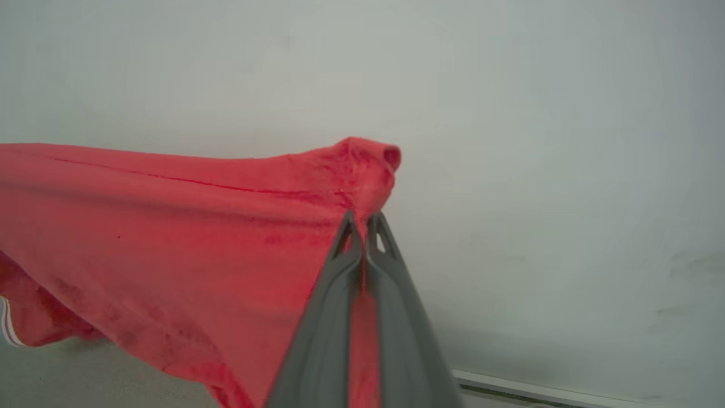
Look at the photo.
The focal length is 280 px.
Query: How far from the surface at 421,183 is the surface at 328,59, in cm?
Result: 14.3 cm
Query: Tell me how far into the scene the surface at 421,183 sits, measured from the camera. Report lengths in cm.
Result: 28.2 cm
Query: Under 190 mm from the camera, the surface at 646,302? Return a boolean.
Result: false
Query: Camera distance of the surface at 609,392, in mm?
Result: 408 mm
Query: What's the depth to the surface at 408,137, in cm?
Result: 25.7 cm
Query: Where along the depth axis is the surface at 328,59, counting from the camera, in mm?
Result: 231 mm
